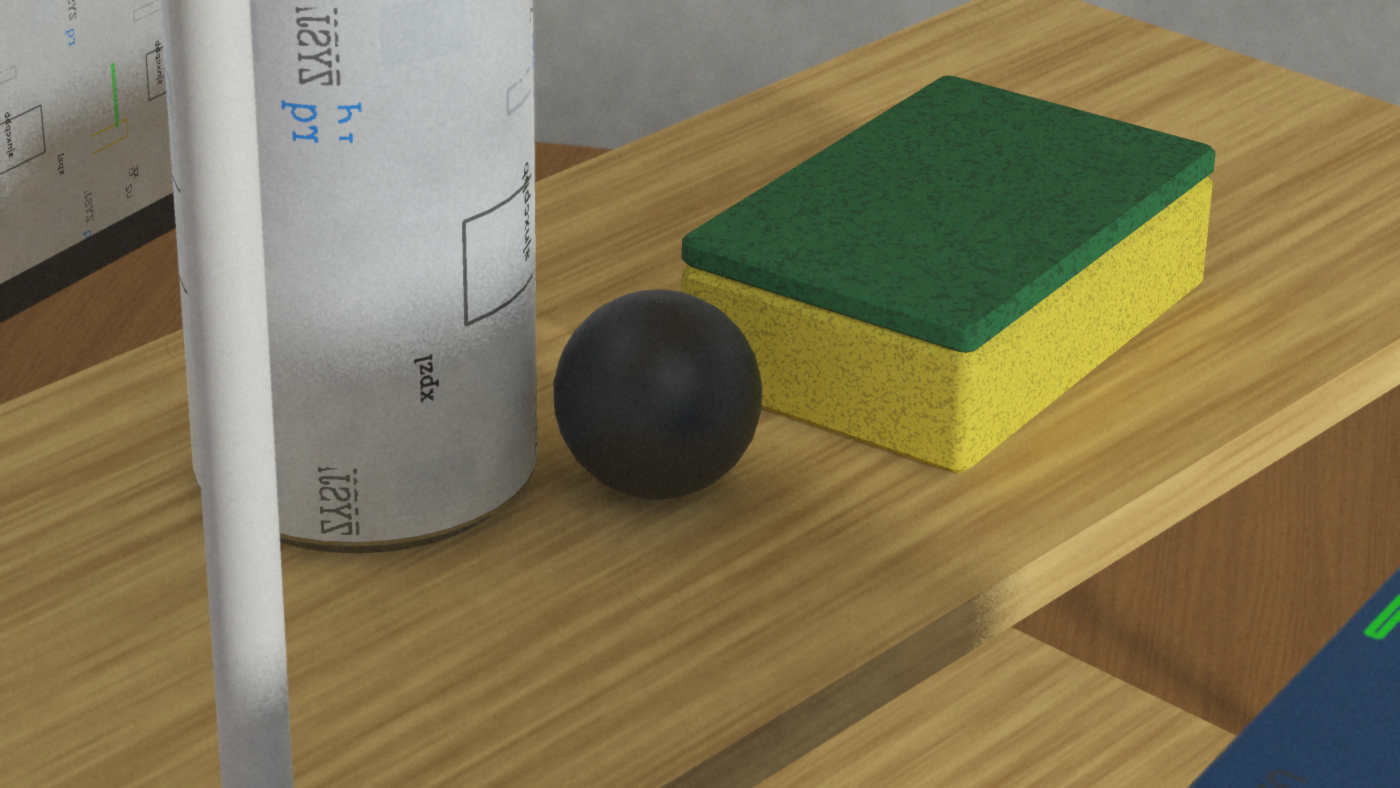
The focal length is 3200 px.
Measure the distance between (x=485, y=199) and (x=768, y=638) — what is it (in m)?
0.09

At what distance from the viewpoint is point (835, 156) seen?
26.55 inches

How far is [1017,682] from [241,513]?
1.696ft

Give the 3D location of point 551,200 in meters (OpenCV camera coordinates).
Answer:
(-0.034, -0.044, 0.731)

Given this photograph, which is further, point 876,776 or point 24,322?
point 24,322

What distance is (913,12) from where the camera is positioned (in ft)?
9.41

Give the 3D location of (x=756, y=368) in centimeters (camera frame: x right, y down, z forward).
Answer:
(1.1, -0.5, 60.4)

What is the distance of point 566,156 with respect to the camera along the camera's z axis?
1.26m

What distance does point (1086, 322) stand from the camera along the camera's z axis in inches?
25.55

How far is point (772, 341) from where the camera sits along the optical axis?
25.00 inches

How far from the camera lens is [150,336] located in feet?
3.69

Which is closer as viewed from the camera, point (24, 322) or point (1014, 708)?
point (1014, 708)

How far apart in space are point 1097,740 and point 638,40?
2023mm

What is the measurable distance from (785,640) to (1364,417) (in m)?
0.56

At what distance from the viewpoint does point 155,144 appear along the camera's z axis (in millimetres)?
861

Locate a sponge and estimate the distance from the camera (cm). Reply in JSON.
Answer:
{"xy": [955, 265], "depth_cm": 63.0}

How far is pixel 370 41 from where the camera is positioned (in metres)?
0.54

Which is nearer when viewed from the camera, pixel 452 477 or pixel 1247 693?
pixel 452 477
